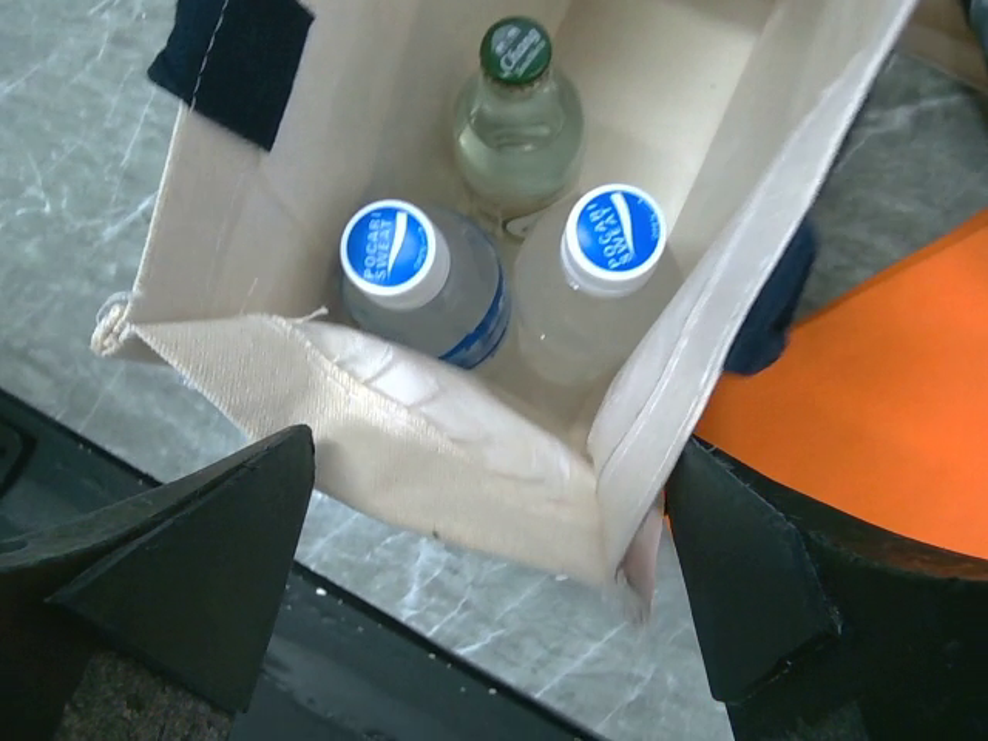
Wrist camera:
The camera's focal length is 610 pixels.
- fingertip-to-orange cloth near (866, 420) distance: 28cm.
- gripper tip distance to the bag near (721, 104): 33cm.
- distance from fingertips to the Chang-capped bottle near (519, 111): 15cm.
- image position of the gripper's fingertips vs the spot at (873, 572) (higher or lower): Higher.
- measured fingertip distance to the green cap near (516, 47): 16cm.
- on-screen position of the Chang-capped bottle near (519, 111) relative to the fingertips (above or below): Above.
